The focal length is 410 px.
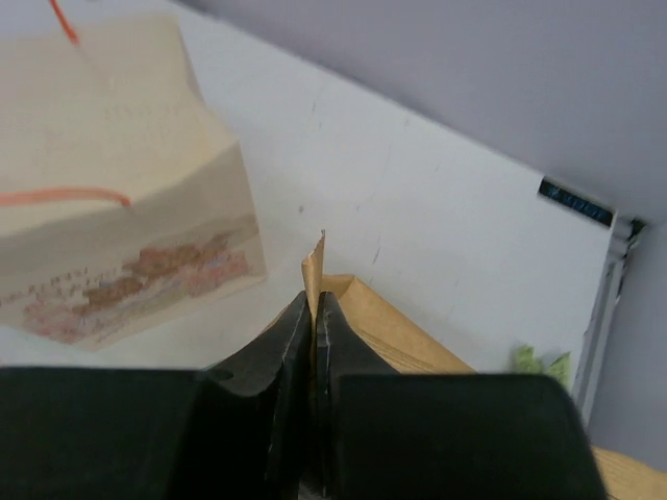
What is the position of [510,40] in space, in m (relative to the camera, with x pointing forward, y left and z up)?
(0.453, -0.198, 0.243)

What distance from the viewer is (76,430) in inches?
1.22

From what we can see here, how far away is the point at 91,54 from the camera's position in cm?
26.6

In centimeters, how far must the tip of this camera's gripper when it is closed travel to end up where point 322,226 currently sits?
37.1

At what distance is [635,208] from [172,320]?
0.631 meters

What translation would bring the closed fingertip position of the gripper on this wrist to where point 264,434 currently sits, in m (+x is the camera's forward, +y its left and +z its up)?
(-0.095, 0.003, -0.007)

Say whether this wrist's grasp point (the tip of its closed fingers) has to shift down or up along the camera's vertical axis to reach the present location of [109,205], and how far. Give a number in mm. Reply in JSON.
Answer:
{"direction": "up", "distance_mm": 47}

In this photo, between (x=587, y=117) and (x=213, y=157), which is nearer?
(x=213, y=157)

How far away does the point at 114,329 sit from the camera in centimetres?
41.1

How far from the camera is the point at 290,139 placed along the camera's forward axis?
0.557 metres

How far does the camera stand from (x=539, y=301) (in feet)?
1.682

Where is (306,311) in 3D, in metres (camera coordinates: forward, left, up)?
(0.121, 0.008, -0.017)

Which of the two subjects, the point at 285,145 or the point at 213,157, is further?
the point at 285,145

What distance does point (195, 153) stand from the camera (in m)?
0.247

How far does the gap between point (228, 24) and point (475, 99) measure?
1.268 feet

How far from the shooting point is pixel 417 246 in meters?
0.521

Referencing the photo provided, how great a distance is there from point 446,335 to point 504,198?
0.216 m

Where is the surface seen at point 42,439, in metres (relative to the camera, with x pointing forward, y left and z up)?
(0.031, 0.022, -0.014)

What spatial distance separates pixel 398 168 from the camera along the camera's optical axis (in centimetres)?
55.9

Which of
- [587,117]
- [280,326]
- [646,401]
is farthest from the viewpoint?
[587,117]

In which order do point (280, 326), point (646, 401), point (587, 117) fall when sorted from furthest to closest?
point (587, 117) → point (646, 401) → point (280, 326)

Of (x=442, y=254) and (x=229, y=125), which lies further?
(x=229, y=125)

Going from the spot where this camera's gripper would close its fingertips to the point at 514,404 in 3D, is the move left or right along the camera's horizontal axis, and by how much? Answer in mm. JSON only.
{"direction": "right", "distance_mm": 21}

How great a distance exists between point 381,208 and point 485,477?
0.514 m

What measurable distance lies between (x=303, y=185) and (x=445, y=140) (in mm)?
219

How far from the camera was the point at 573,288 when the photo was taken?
0.524 m

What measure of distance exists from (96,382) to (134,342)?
0.465 metres
